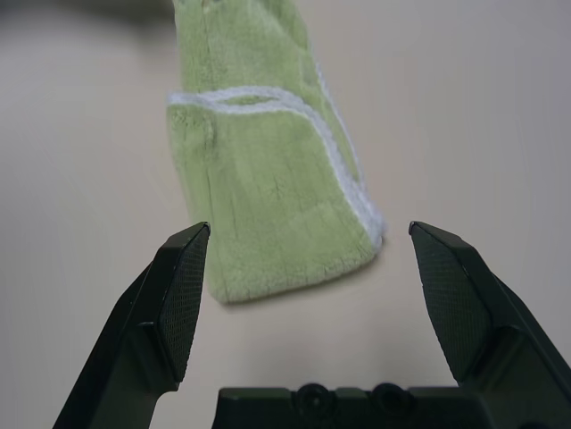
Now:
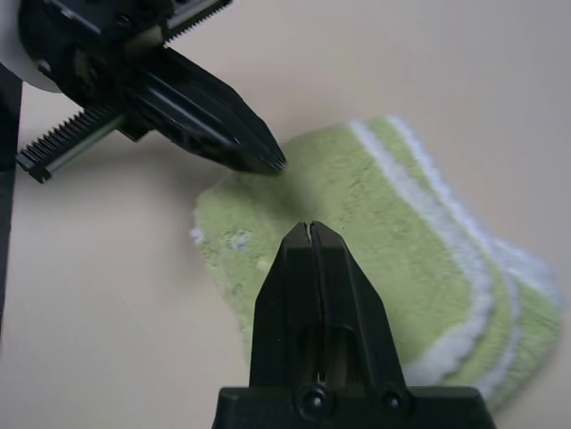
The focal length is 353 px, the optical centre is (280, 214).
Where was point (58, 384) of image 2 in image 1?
[35, 202]
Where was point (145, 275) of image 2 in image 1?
[113, 141]
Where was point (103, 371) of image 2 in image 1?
[71, 201]
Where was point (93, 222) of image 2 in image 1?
[74, 87]
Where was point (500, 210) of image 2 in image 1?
[385, 158]
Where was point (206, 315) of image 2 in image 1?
[156, 180]
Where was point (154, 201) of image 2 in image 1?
[130, 84]
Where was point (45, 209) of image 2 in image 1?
[32, 65]
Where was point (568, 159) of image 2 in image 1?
[443, 135]
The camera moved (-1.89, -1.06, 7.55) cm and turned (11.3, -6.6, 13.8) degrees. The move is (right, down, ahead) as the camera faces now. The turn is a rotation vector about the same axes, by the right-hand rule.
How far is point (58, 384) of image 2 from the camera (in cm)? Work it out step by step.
Match in image 1: (35, 202)
Lens distortion: small
With the camera's turn undone = (35, 202) rotated by (-11.3, 6.6, -13.8) degrees = (97, 322)
Shift in y = 322 - 384 = -62 px
Pixels from centre = 322 - 214 = 108 px
Depth = (focal length * move down - pixels from centre * move ahead) / shift = (353 * (-1.06) - 108 * 7.55) / (-62) = (-374.18 - 815.4) / (-62) = -1189.58 / (-62) = 19.2 cm
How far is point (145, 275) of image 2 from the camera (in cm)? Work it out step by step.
Match in image 1: (113, 141)
Lens distortion: small
With the camera's turn undone = (113, 141) rotated by (-11.3, 6.6, -13.8) degrees = (158, 247)
Shift in y = 247 - 275 = -28 px
Pixels from centre = 247 - 214 = 33 px
Depth = (focal length * move down - pixels from centre * move ahead) / shift = (353 * (-1.06) - 33 * 7.55) / (-28) = (-374.18 - 249.15) / (-28) = -623.33 / (-28) = 22.3 cm
